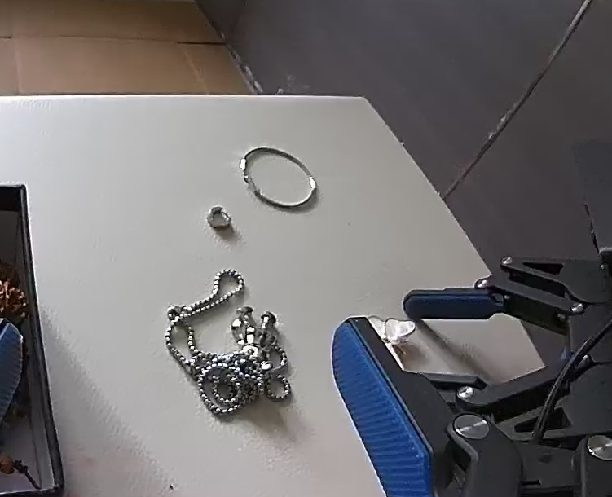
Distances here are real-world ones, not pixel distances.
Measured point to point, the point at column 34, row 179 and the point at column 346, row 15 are 81.9 cm apart.
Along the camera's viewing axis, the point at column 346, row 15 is 90.4 cm out.
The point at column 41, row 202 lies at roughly 23.1 cm from the camera.
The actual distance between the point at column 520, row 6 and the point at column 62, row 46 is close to 96.2 cm.
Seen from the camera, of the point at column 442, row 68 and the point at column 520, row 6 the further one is the point at column 442, row 68.
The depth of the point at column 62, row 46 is 98.7 cm.
